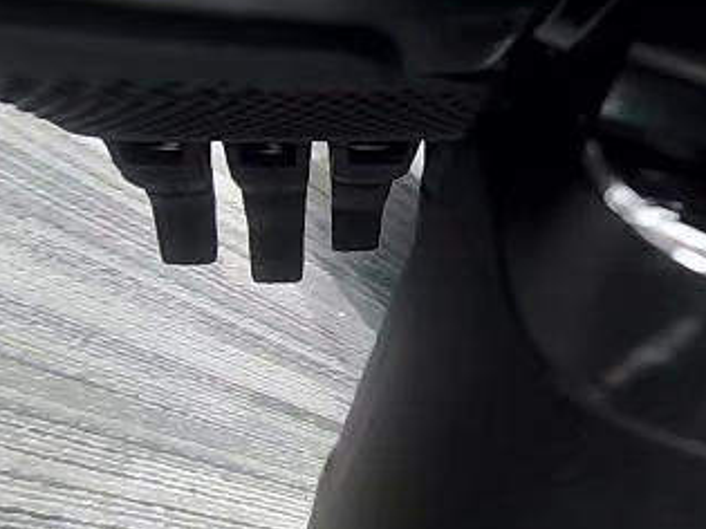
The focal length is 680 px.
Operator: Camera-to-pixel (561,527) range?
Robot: It's roughly 0.07 m from the lens.
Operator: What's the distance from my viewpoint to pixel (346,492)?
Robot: Estimated at 0.09 m.
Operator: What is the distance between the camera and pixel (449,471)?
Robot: Close to 0.07 m.
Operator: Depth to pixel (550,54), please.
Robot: Close to 0.06 m.
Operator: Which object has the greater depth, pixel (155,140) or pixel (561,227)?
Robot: Pixel (155,140), it's more distant.
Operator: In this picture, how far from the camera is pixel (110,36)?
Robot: It's 0.06 m away.
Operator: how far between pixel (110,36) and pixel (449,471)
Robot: Straight line: 0.05 m.
